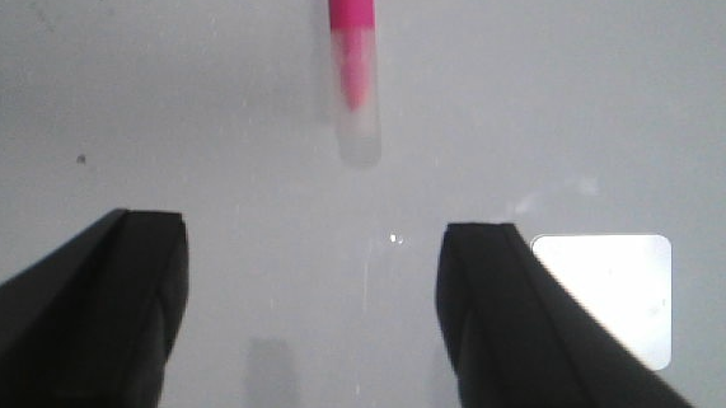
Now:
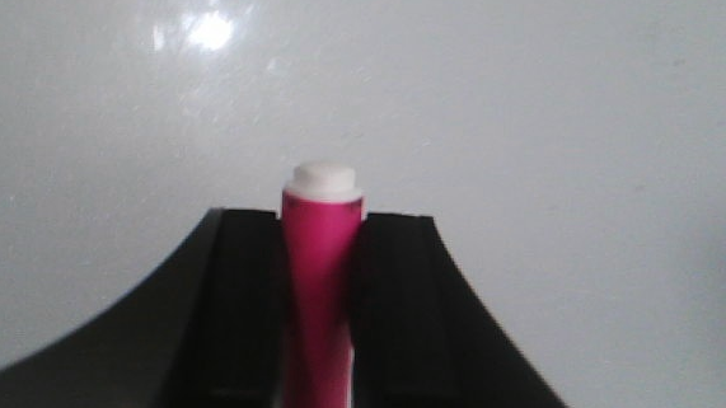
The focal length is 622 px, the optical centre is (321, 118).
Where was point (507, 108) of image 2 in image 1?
out of view
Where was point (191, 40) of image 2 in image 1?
out of view
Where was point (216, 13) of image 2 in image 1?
out of view
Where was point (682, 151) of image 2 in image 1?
out of view
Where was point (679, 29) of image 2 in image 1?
out of view
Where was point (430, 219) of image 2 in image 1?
on the gripper
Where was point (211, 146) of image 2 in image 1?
out of view
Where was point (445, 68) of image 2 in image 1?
out of view
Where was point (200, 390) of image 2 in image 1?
on the gripper
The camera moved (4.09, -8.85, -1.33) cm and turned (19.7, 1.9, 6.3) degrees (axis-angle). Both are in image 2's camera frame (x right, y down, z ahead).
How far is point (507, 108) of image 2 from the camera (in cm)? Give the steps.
In image 1: out of view, so can't triangulate
Depth: about 27.6 cm
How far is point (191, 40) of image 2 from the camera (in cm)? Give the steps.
In image 1: out of view, so can't triangulate
Depth: about 28.9 cm
